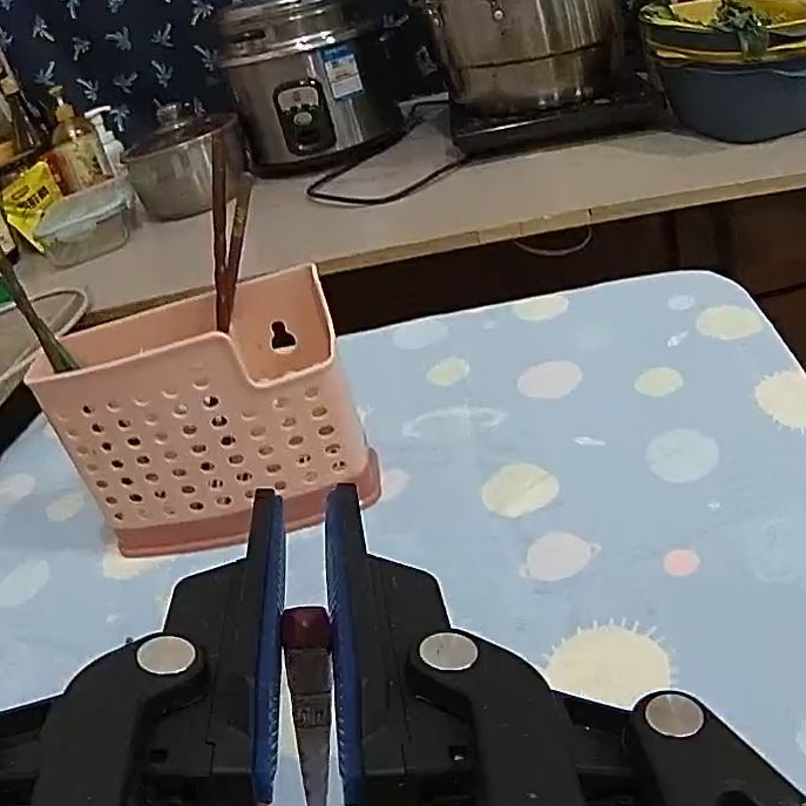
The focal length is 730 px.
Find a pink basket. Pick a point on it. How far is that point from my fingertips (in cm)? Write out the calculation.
Where the fingertips would meet: at (314, 534), depth ≈ 12.9 cm
Pink basket: at (175, 415), depth ≈ 41.9 cm
Forward = object depth − fingertip depth = 41.9 − 12.9 = 29.0 cm
Right of the fingertips ≈ -7.8 cm
Down from the fingertips ≈ 1.2 cm
Distance = √(forward² + right² + down²) = √(29.0² + (-7.8)² + 1.2²) = 30.1 cm
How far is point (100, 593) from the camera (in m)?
0.450
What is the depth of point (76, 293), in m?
0.808
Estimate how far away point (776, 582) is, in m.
0.291
